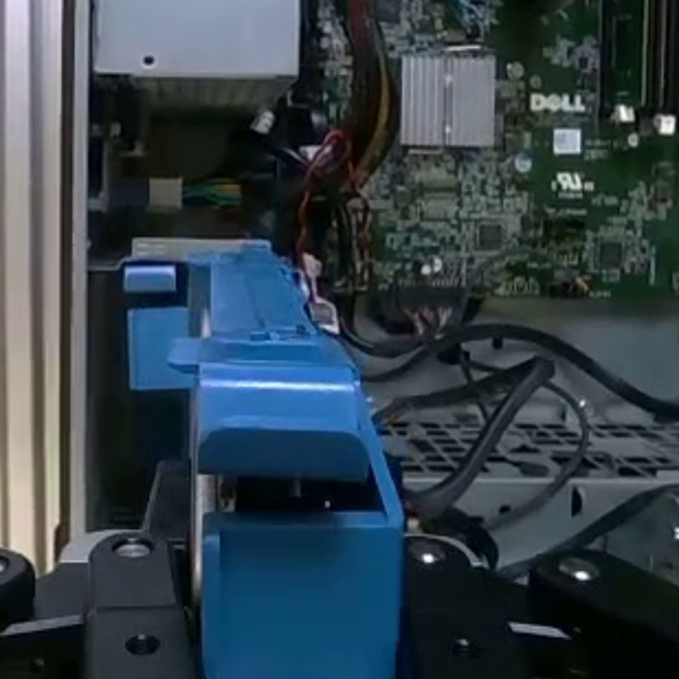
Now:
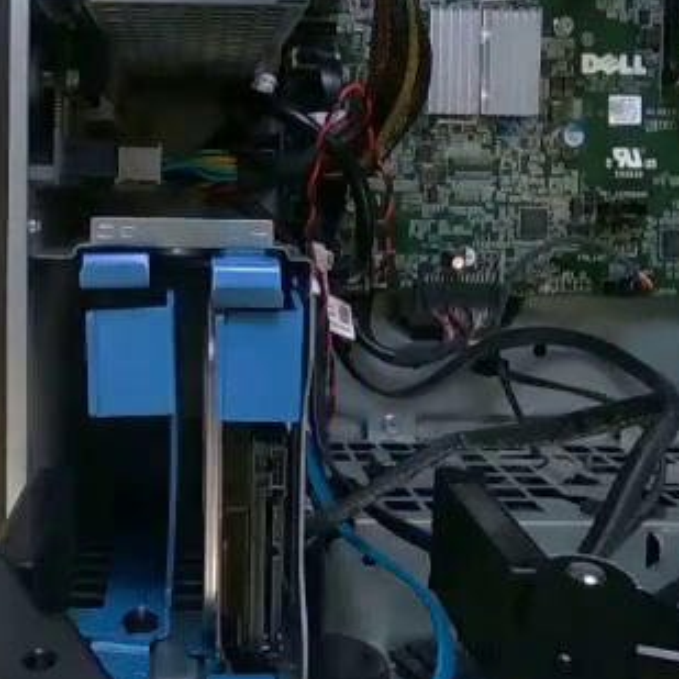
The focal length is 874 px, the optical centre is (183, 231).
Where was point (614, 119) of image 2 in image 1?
[558, 149]
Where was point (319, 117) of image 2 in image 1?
[309, 151]
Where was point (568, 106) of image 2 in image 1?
[519, 138]
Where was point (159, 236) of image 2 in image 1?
[183, 252]
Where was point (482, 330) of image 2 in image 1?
[446, 326]
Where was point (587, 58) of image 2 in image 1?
[535, 97]
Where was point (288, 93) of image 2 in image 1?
[283, 129]
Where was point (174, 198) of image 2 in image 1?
[193, 219]
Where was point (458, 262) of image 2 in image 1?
[426, 269]
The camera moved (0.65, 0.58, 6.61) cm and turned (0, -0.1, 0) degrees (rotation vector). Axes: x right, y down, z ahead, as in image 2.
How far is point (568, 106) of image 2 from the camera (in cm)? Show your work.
In image 1: (519, 138)
Lens distortion: small
Corrected for the turn = (519, 138) rotated by (0, 0.1, 0) degrees = (521, 138)
Shift in x = 521 − 568 = -47 px
Pixels from centre = 521 − 183 = 338 px
Depth = (focal length × move right − pixels from centre × move ahead) ÷ shift = (874 × 0.65 − 338 × 6.61) ÷ (-47) = (568.1 − 2234.18) ÷ (-47) = -1666.08 ÷ (-47) = 35.4 cm
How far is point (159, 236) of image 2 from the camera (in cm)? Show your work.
In image 1: (183, 252)
Lens distortion: small
Corrected for the turn = (183, 252) rotated by (0, 0.1, 0) degrees = (185, 252)
Shift in x = 185 − 159 = 26 px
Pixels from centre = 185 − 183 = 2 px
Depth = (focal length × move right − pixels from centre × move ahead) ÷ shift = (874 × 0.65 − 2 × 6.61) ÷ 26 = (568.1 − 13.22) ÷ 26 = 554.88 ÷ 26 = 21.3 cm
